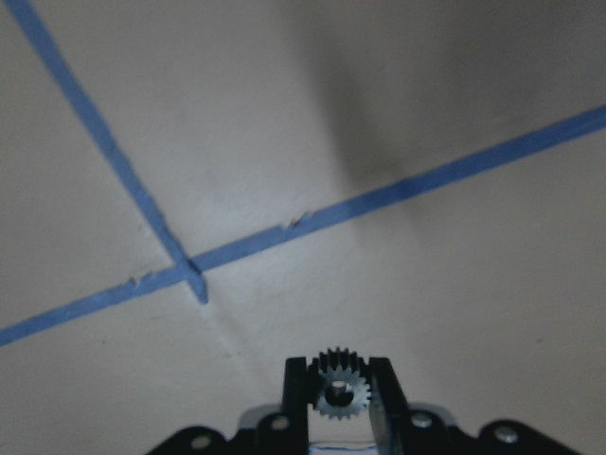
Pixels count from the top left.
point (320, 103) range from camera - 182 millimeters
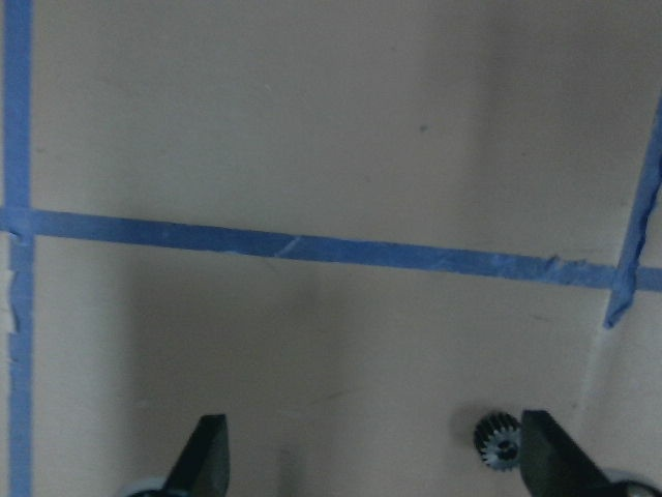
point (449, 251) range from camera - 188 millimeters
